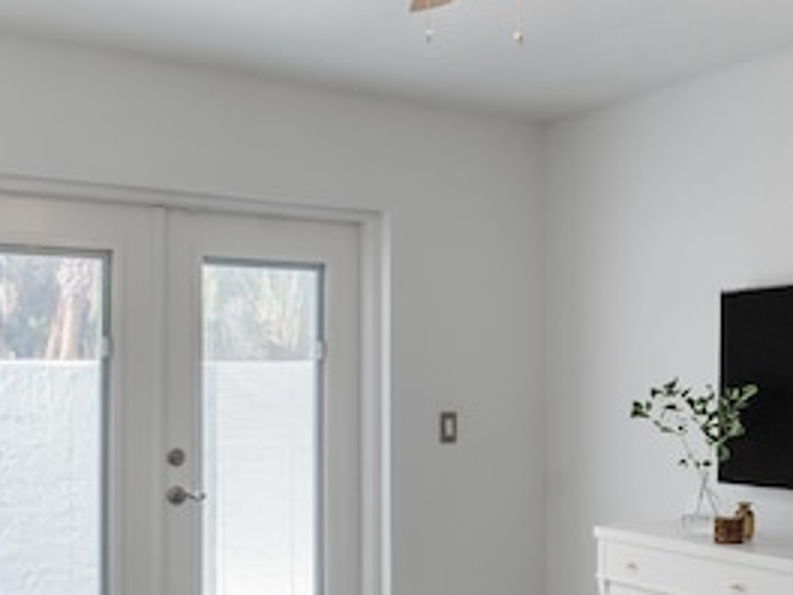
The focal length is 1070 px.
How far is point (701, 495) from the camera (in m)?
3.81
